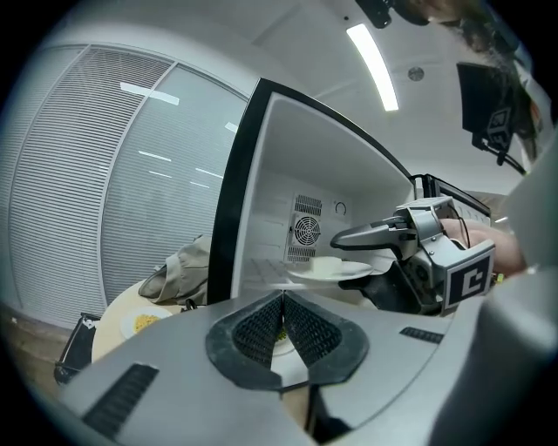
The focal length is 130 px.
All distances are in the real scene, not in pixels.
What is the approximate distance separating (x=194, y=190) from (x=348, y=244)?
1.090 meters

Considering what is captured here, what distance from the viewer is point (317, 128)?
6.27 inches

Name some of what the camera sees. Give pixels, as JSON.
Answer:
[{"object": "plate", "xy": [352, 270]}]

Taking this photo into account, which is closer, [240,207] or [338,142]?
[240,207]

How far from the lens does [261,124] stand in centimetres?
11.6

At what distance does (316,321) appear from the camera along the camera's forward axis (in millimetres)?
68

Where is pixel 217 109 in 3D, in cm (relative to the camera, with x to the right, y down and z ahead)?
(-57.6, -106.2, 91.8)

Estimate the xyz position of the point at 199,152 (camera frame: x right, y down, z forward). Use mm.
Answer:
(-648, -580, 883)

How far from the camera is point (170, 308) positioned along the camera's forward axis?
0.950ft

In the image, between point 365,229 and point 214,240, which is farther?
point 365,229

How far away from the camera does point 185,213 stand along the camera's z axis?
2.842ft

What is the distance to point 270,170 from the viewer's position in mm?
303

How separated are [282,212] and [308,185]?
0.110 meters

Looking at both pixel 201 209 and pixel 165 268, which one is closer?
pixel 165 268

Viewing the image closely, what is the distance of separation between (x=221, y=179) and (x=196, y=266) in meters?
0.835

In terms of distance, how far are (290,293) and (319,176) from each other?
0.283 metres

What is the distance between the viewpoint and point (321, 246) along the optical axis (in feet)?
1.258

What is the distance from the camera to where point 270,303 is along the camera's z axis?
87mm
